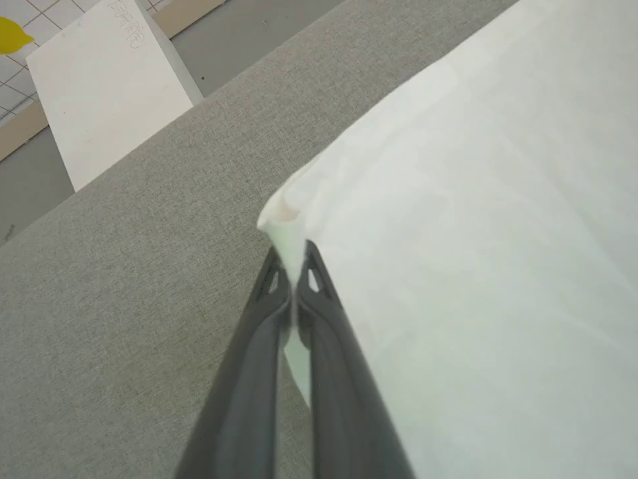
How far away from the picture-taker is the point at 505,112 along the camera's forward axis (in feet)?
0.559

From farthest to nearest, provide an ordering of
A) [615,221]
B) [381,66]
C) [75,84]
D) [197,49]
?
1. [197,49]
2. [75,84]
3. [381,66]
4. [615,221]

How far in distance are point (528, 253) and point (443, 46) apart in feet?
0.391

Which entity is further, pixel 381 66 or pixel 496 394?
pixel 381 66

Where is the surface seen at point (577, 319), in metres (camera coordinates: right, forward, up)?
(0.119, 0.162, -0.037)

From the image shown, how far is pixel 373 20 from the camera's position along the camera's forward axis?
19.4 cm

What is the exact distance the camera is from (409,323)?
16.6 centimetres

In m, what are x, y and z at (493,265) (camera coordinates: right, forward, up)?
(0.084, 0.167, -0.012)

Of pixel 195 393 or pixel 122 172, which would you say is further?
pixel 122 172

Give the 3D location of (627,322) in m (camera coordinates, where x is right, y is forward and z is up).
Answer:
(0.140, 0.159, -0.038)

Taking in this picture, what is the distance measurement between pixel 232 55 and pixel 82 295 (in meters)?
0.584

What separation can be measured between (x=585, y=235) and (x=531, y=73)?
0.276 feet

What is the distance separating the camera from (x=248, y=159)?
185mm

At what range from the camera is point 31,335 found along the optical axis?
18.5 cm

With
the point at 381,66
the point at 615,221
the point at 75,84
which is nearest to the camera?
the point at 615,221

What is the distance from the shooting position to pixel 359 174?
173mm

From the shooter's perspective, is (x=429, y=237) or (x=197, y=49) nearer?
(x=429, y=237)

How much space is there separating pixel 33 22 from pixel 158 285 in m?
0.648

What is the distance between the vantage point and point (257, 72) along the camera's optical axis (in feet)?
0.644

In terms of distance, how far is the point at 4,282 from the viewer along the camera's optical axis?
193mm

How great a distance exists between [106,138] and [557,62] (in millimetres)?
515

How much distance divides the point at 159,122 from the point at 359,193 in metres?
0.386

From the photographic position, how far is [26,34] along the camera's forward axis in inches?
19.53
